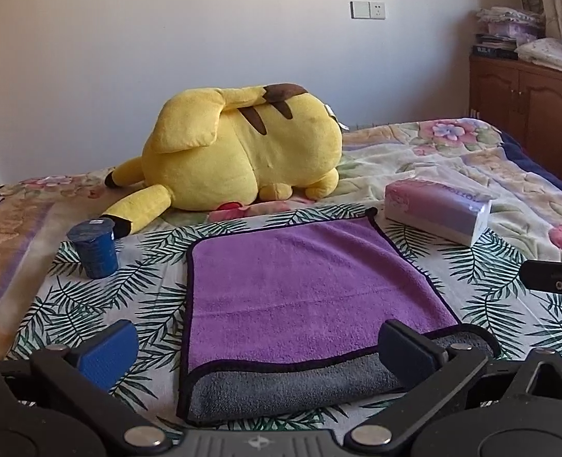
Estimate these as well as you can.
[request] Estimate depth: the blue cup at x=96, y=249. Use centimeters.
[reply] 44.8
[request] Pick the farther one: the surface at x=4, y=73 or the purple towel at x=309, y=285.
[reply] surface at x=4, y=73
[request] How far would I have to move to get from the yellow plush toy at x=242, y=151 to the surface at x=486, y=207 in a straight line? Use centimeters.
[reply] 41.3
